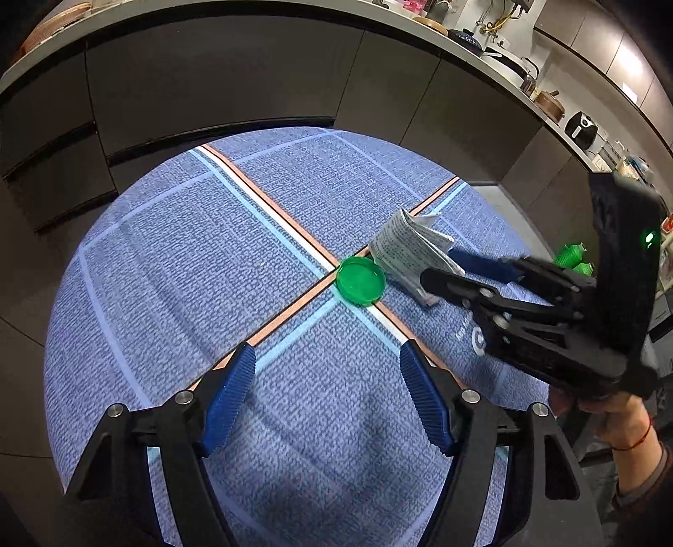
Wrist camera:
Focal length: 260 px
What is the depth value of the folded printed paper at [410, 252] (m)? 0.179 metres
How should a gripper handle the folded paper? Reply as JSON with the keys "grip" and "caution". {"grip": "pinch the folded layers together gently", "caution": "avoid squeezing or pulling hard, as it may crumple or tear"}
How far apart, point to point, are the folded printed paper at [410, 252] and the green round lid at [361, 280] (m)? 0.043 metres
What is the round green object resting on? It is resting on the blue cloth covering the table.
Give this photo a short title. Robot grippers at a kitchen table
